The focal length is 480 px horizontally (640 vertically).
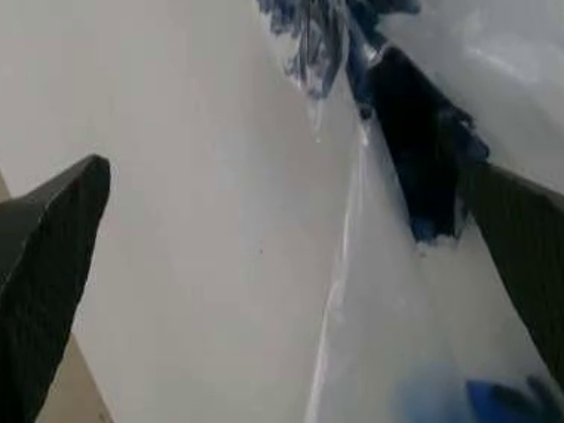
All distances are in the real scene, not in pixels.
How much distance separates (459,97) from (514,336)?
6.1 centimetres

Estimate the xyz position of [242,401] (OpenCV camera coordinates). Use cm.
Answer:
(-2.9, 10.2, 35.3)

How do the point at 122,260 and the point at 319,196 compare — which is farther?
the point at 122,260

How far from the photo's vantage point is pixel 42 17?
379 millimetres

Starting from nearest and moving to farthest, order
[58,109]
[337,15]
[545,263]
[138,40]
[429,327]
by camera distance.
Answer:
1. [545,263]
2. [337,15]
3. [429,327]
4. [138,40]
5. [58,109]

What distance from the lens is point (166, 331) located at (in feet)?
1.397

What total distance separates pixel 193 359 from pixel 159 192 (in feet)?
0.400

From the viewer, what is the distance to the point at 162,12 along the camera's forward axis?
248mm

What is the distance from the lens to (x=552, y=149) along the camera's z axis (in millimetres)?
134

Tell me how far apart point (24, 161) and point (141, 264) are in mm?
306

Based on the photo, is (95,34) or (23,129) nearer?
(95,34)

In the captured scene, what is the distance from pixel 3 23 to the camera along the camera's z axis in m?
0.466

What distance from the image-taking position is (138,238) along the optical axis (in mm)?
394

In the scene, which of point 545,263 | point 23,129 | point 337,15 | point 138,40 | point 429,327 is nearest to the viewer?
point 545,263

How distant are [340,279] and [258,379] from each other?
127mm

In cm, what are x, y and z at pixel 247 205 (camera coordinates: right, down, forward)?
(-1.9, -0.3, 25.5)

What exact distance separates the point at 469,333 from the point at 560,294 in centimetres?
7.8

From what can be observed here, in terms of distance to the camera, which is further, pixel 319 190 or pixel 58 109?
pixel 58 109

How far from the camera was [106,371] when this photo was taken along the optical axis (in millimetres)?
698

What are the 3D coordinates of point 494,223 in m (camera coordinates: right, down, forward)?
(0.050, 0.002, 0.118)

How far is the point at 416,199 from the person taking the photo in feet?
0.537

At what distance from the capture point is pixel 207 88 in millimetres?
242

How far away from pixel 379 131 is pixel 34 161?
0.531 metres
